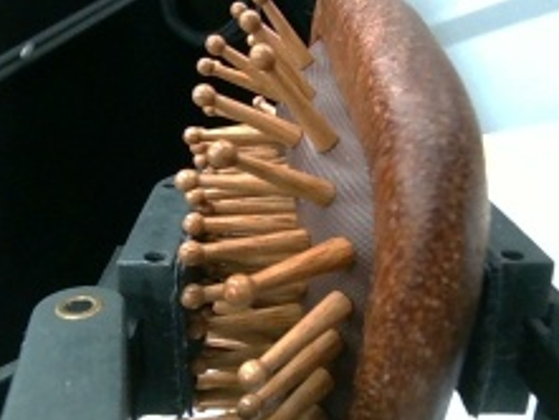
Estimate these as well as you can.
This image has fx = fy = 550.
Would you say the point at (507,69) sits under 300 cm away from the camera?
yes
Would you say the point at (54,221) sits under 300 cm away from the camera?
yes
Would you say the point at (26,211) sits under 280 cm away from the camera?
yes
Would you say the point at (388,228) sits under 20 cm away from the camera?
yes
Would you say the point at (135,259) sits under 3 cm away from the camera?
no
